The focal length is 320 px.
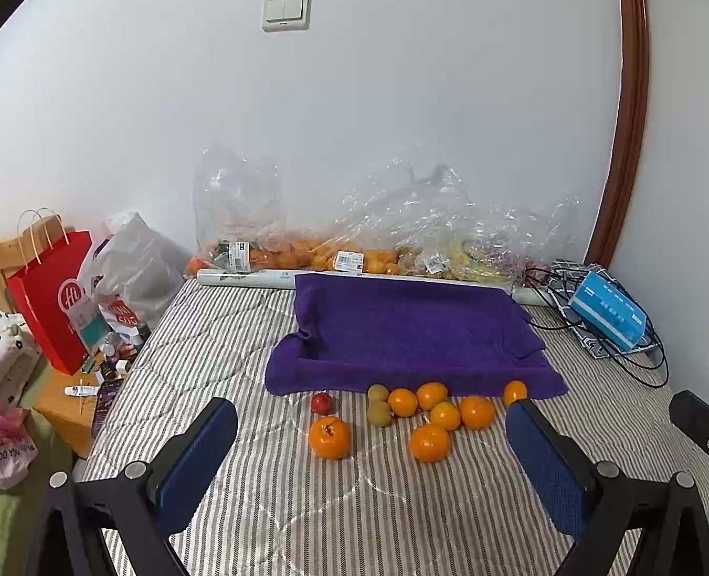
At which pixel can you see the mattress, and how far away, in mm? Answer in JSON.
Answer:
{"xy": [325, 548], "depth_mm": 211}

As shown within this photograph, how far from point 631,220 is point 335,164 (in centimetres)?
72.1

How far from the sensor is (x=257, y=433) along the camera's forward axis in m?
0.32

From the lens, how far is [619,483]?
49mm

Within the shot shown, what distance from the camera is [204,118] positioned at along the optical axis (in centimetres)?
54.0

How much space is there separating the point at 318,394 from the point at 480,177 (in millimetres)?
544

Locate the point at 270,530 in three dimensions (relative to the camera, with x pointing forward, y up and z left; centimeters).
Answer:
(22.1, -21.3, 7.9)

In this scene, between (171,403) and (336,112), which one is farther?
(336,112)

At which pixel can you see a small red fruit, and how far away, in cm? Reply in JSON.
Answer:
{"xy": [321, 402], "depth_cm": 33.7}

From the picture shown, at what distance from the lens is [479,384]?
0.36 m

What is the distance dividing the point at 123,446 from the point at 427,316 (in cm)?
47.1

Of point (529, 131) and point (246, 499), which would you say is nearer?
point (246, 499)

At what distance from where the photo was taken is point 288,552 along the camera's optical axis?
0.20 m

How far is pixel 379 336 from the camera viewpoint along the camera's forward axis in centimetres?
45.9

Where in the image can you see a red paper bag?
[55, 291]

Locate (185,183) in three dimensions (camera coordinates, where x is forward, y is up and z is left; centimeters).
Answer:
(60.6, 22.9, 36.6)

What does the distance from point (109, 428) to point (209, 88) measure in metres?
0.61

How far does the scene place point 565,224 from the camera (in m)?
0.62

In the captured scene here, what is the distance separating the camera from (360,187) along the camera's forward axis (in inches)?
22.87

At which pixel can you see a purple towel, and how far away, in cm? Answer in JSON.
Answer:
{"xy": [409, 333], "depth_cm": 46.8}

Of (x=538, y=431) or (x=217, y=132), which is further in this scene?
(x=217, y=132)
